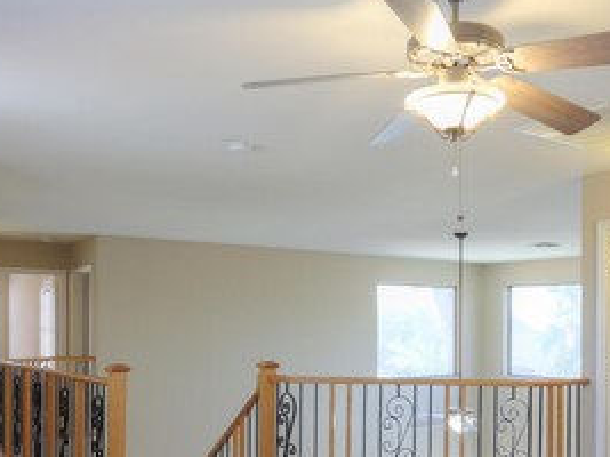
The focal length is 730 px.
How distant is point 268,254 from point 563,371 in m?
4.35

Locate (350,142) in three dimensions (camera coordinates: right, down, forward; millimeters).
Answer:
(262, -452, 4116)

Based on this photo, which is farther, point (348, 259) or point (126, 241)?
point (348, 259)

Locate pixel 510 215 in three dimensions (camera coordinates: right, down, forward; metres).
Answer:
(1.83, -0.10, 6.46)

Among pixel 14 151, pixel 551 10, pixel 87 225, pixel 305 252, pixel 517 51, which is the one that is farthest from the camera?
pixel 305 252

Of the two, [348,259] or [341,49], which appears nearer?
[341,49]

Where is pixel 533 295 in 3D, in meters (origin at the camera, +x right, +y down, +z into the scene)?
(3.25, 0.96, 10.14)

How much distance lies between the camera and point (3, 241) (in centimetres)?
902

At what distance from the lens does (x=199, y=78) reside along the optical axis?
3.17 m

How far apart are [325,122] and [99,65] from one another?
3.73 feet

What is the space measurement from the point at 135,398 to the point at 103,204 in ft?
8.94

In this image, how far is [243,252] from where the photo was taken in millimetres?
8861

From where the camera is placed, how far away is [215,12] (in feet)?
8.32

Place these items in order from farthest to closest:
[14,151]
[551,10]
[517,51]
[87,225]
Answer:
[87,225] → [14,151] → [551,10] → [517,51]

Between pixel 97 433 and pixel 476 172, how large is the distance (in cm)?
303

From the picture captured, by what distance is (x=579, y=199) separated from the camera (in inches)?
222

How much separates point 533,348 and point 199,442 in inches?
191

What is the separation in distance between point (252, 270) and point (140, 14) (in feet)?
21.1

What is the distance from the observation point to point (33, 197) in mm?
5929

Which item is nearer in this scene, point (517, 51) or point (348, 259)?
point (517, 51)

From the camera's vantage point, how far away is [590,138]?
13.0 feet

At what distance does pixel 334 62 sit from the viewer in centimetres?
293

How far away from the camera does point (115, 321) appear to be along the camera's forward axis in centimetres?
798
